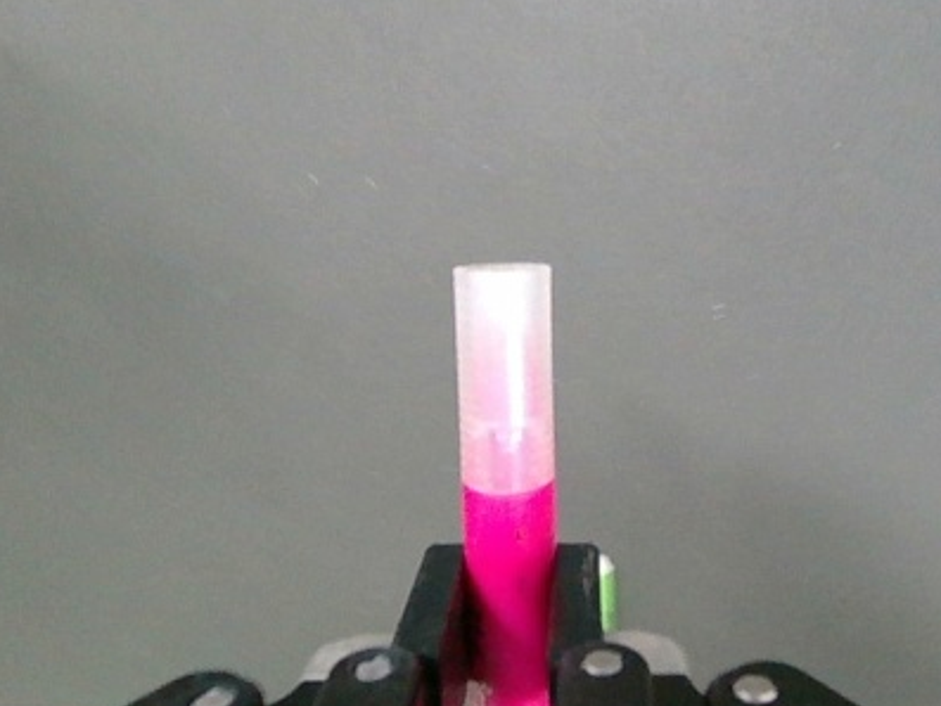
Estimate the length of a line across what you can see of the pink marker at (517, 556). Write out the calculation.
Real span ≈ 1.4 cm
Endpoints: (466, 558), (554, 555)
Span in pixels = √((554 − 466)² + (558 − 555)²) = 88 px
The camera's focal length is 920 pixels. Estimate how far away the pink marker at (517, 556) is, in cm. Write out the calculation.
Distance from the camera = focal length × real span / span in pixels = 920 × 1.4 / 88 = 14.6 cm
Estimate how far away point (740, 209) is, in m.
0.386
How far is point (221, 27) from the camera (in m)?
0.407
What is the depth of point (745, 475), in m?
0.401
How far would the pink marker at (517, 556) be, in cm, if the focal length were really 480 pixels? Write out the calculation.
Distance from the camera = focal length × real span / span in pixels = 480 × 1.4 / 88 = 7.6 cm
